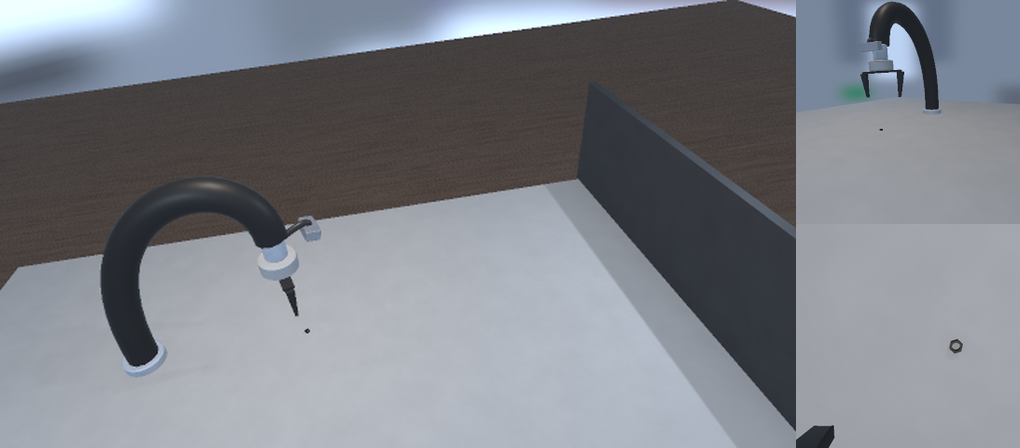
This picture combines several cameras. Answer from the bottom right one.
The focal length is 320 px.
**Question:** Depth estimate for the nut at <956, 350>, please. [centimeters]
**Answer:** 24.9

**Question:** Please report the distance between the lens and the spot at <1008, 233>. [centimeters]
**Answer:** 23.0

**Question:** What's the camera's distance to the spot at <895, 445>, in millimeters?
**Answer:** 277

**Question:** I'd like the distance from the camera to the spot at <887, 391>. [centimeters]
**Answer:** 26.6

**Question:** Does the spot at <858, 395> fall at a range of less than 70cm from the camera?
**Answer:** Yep

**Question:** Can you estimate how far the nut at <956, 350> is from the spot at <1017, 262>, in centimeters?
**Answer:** 8.2

